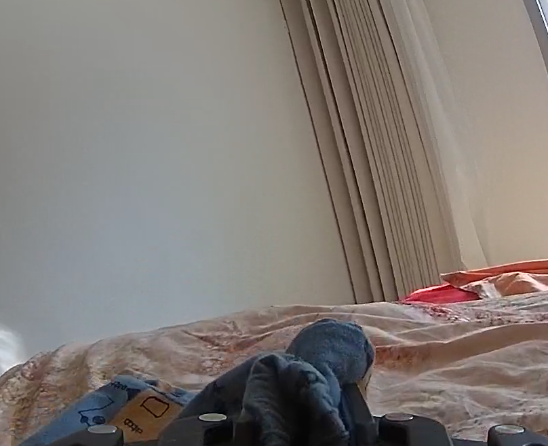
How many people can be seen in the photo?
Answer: None
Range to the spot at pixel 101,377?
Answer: about 0.58 m
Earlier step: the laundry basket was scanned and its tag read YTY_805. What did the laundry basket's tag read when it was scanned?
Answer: YTY_805
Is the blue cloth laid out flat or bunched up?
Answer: The blue cloth is bunched up, with part of it raised in a lump.
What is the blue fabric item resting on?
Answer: A bed with a patterned cover
